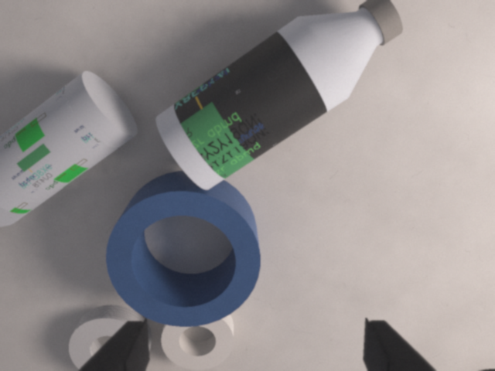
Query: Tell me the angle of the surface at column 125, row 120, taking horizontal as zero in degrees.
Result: 90
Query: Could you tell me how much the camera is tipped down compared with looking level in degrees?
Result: 71
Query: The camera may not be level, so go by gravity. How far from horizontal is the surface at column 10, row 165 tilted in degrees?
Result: 12
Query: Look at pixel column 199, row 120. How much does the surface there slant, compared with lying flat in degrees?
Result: 30
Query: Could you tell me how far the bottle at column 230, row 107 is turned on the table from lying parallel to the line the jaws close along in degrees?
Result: 33
